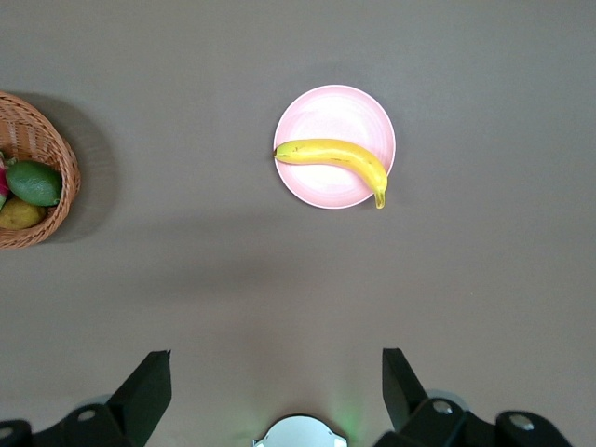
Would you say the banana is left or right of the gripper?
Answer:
That's right.
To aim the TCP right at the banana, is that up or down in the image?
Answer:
Shift up.
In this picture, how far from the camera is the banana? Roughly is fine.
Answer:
Looks like 0.57 metres.
